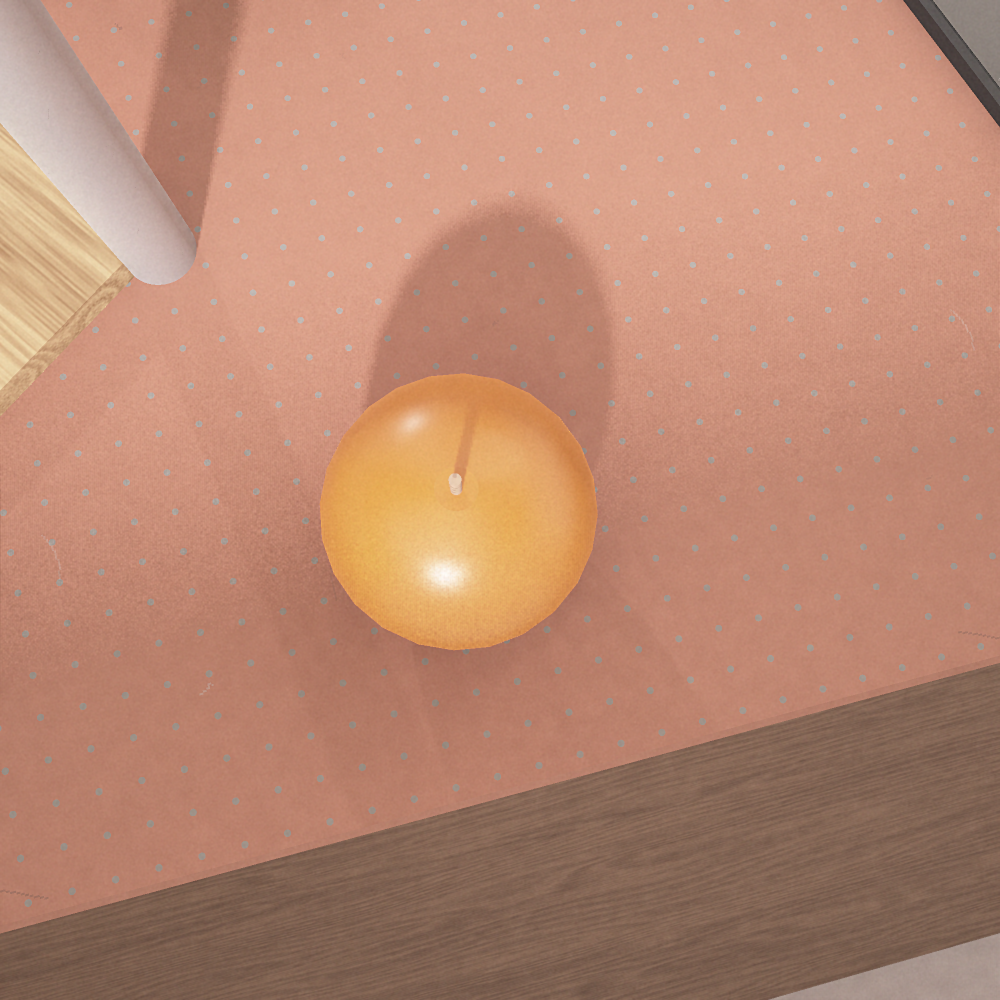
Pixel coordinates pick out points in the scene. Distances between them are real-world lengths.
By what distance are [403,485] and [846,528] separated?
126 millimetres

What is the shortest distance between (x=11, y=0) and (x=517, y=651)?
17.5 centimetres

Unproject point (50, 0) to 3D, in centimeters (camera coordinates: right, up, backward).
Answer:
(-12.8, 14.2, -28.9)

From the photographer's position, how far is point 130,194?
232mm

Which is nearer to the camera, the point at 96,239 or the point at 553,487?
the point at 553,487

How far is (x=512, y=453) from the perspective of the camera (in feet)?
0.694

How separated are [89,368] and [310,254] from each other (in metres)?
0.066

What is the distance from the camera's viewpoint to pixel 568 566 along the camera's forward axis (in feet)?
0.722

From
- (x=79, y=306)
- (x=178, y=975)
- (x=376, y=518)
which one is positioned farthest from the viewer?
(x=178, y=975)

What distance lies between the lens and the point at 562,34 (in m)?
0.290

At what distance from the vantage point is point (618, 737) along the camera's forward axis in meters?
0.257

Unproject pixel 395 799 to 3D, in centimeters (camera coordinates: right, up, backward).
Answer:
(-2.6, -7.5, -25.4)

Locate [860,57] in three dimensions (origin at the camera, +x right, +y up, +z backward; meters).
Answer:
(0.103, 0.126, -0.291)

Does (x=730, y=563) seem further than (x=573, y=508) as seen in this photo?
Yes

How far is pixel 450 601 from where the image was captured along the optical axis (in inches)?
8.32

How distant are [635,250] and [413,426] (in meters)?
0.101

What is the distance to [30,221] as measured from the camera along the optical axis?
268mm

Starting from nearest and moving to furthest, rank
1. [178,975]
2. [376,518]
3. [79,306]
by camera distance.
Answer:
[376,518]
[79,306]
[178,975]

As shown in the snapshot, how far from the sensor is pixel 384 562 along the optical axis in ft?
0.692

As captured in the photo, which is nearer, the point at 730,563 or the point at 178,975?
the point at 730,563

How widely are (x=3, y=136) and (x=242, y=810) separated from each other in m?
0.188

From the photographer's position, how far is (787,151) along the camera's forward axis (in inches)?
11.24

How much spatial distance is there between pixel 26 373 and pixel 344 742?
4.97 inches
